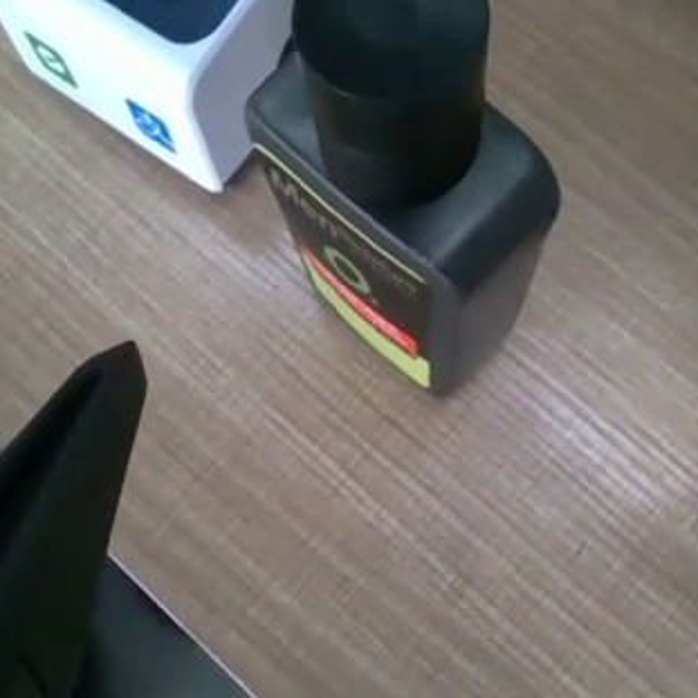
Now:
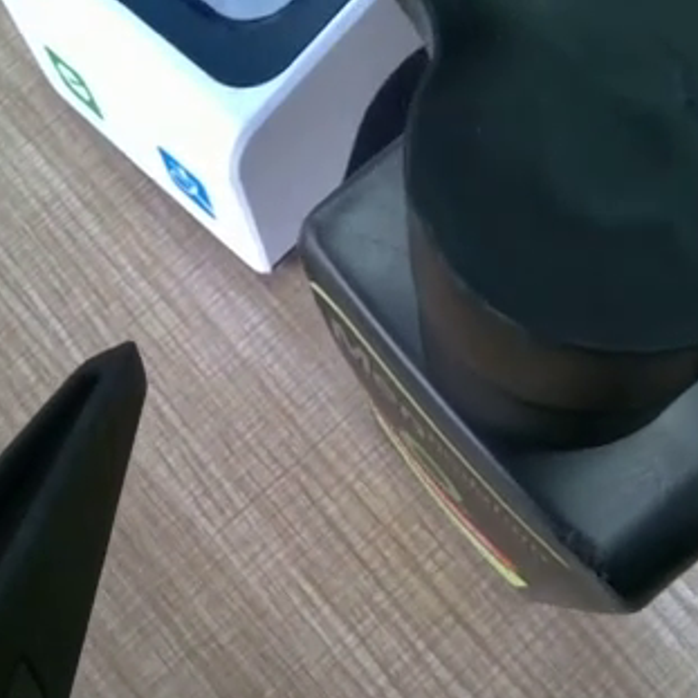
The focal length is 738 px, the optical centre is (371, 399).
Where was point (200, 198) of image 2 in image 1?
[162, 137]
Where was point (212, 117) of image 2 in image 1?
[166, 69]
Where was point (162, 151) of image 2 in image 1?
[129, 102]
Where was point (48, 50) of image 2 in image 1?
[27, 35]
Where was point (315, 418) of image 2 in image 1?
[269, 296]
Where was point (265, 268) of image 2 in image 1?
[218, 187]
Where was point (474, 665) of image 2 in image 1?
[408, 454]
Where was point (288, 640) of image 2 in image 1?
[270, 458]
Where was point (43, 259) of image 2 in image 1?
[40, 203]
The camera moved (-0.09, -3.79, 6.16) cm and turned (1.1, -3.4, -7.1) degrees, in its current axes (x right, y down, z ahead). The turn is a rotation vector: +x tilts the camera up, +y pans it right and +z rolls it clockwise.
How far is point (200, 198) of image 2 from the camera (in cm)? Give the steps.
Match in image 1: (162, 137)
Lens distortion: small
Without the rotation = (162, 137) rotated by (-1.1, 3.4, 7.1) degrees = (242, 136)
Parallax in y = 136 − 198 = -62 px
Pixels from centre = 136 − 399 = -263 px
Depth = (focal length × move down − pixels from centre × move ahead) / parallax = (738 × (-3.79) − (-263) × 6.16) / (-62) = (-2797.02 − (-1620.08)) / (-62) = -1176.94 / (-62) = 19.0 cm
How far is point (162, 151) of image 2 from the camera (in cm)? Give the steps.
Match in image 1: (129, 102)
Lens distortion: small
Without the rotation = (129, 102) rotated by (-1.1, 3.4, 7.1) degrees = (215, 99)
Parallax in x = 215 − 162 = 53 px
Pixels from centre = 215 − 371 = -156 px
Depth = (focal length × move right − pixels from centre × move ahead) / parallax = (738 × (-0.09) − (-156) × 6.16) / 53 = (-66.42 − (-960.96)) / 53 = 894.54 / 53 = 16.9 cm
